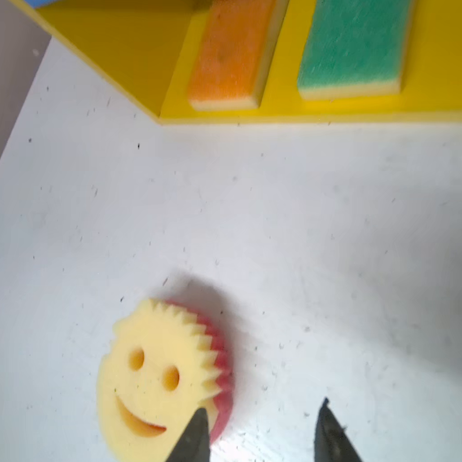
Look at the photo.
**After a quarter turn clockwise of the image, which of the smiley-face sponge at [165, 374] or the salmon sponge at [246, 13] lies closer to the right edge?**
The salmon sponge

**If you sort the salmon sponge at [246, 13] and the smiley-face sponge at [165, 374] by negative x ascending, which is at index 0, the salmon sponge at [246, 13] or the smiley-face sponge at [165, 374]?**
The salmon sponge

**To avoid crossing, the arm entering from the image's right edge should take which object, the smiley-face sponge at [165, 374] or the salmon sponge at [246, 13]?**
The salmon sponge

